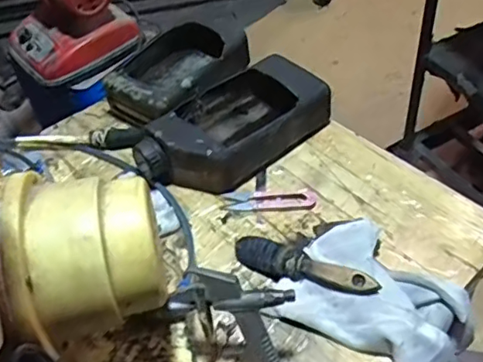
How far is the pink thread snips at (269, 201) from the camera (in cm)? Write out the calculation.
Edges: (226, 204), (317, 198)
True size ≈ 9.9 cm
Apparent size = √((317 - 226)² + (204 - 198)²) = 91 px
Focal length ≈ 560 px
Distance = focal length × true size / apparent size = 560 × 9.9 / 91 = 60.9 cm
